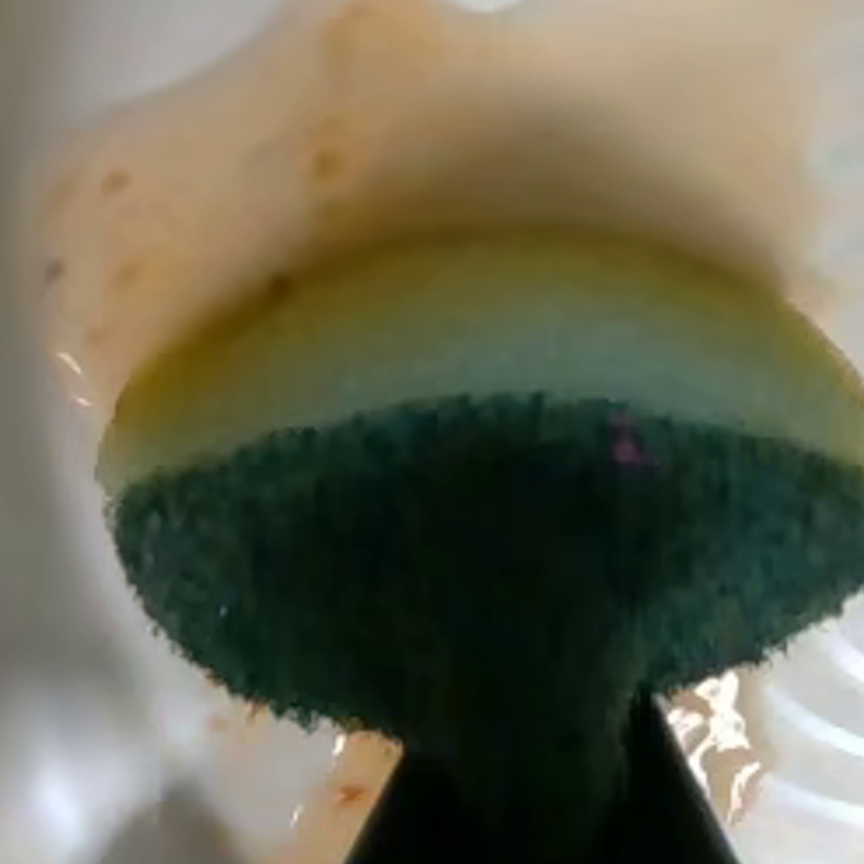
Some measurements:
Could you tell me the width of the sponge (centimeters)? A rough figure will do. I'd say 5 cm.
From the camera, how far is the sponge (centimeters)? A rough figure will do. Its depth is about 7 cm.
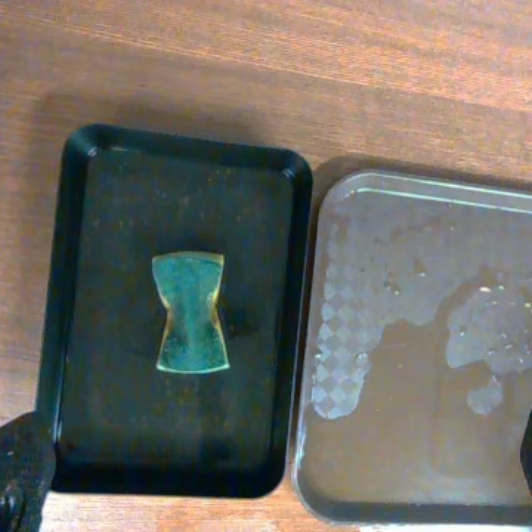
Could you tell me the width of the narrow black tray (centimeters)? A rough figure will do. I'd say 19 cm.
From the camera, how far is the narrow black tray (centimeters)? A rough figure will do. Its depth is about 39 cm.
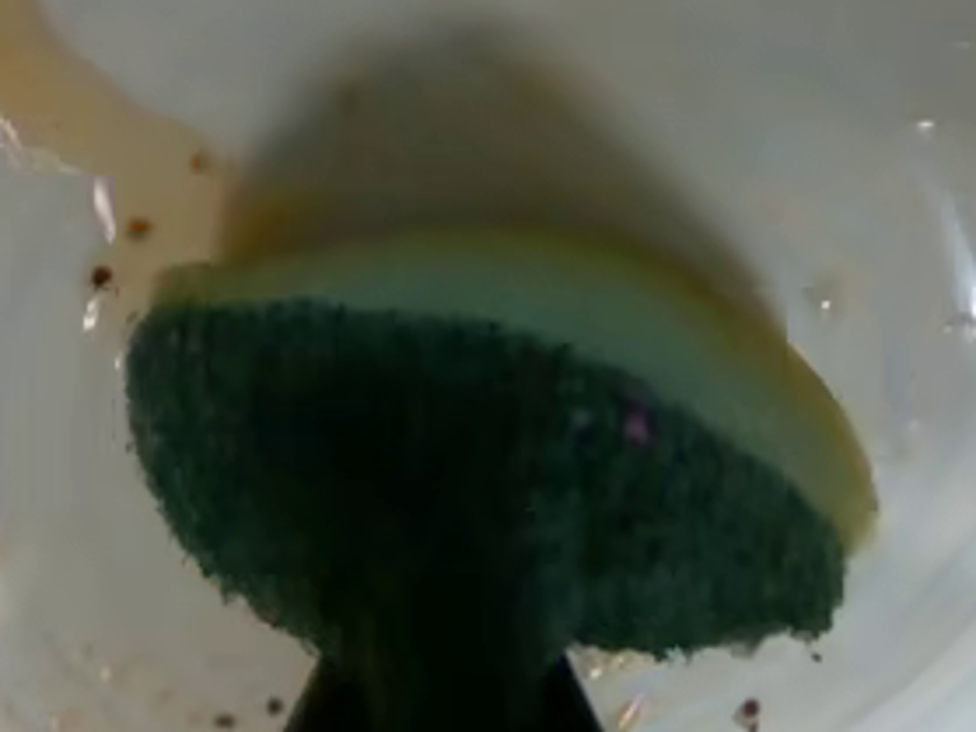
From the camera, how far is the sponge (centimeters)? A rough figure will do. Its depth is about 8 cm.
